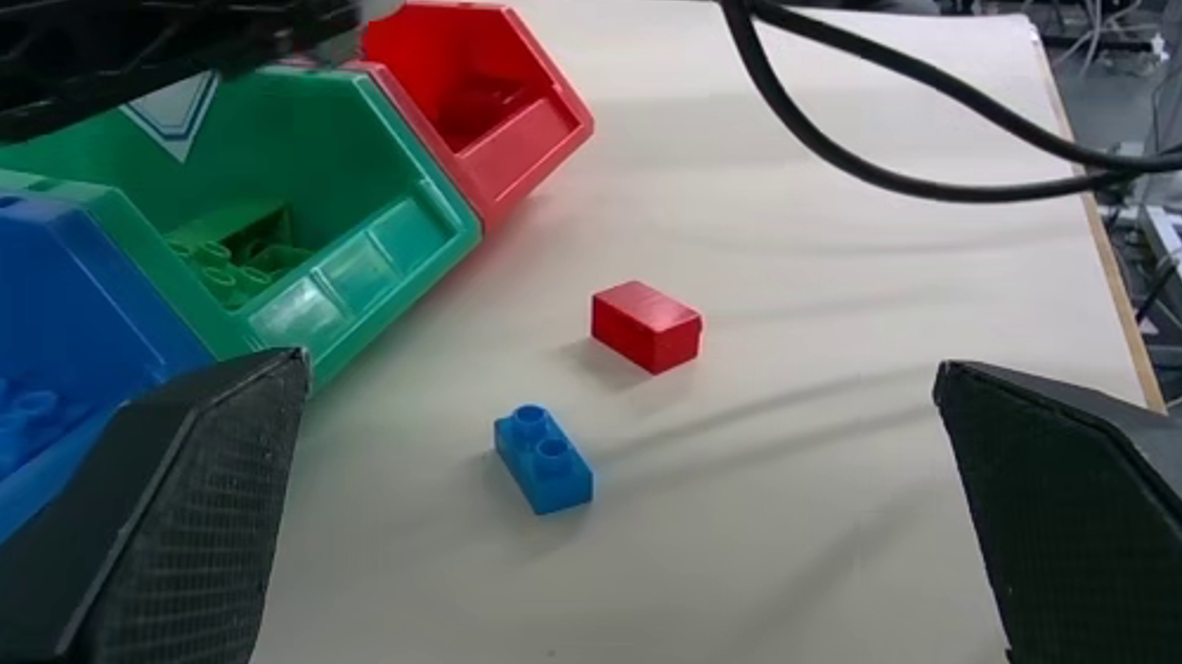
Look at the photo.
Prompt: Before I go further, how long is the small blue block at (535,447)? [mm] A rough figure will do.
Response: 30 millimetres, roughly.

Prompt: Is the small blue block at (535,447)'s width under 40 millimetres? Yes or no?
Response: yes

